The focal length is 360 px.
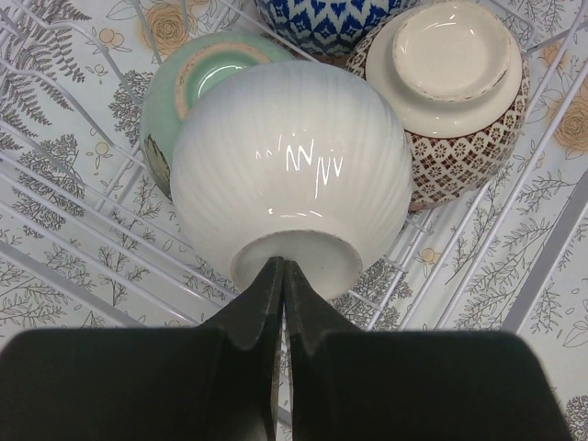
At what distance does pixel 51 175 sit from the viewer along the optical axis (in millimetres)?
251

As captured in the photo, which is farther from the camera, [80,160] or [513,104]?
[80,160]

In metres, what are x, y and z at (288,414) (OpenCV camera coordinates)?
(0.000, 0.035, 0.066)

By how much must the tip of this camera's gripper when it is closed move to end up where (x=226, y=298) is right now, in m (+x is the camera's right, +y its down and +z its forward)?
(-0.041, 0.035, 0.107)

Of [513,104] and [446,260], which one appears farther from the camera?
[446,260]

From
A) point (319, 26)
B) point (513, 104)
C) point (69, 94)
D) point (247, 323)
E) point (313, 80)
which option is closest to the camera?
point (247, 323)

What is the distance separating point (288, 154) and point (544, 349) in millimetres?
270

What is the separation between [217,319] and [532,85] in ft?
1.00

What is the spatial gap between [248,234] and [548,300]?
259 mm

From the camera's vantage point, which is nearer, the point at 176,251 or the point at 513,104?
the point at 513,104

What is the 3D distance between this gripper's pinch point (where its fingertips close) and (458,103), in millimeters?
112

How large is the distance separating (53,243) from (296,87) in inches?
8.57

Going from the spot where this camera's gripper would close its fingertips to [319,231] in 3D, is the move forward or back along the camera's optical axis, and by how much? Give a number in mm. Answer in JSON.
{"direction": "back", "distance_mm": 22}

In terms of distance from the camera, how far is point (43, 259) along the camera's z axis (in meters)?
0.25

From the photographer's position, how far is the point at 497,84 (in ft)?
0.55

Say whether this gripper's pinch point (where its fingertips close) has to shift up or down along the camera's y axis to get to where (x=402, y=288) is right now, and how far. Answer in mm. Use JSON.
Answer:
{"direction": "down", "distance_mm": 29}

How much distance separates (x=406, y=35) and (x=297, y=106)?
0.290 feet

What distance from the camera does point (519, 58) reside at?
0.17 m

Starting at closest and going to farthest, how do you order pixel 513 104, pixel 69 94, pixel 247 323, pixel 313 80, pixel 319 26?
pixel 247 323
pixel 313 80
pixel 513 104
pixel 319 26
pixel 69 94

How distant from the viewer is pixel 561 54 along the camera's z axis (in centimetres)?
27.2

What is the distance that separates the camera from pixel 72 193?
0.25 metres

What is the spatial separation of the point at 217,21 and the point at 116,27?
72 millimetres

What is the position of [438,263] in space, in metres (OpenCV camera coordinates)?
(0.112, 0.029, 0.264)

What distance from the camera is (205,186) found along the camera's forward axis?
130mm

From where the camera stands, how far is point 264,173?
0.401ft

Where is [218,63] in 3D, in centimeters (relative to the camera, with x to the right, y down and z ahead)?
(-3.4, -7.8, 17.5)

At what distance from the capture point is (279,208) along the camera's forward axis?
0.12 metres
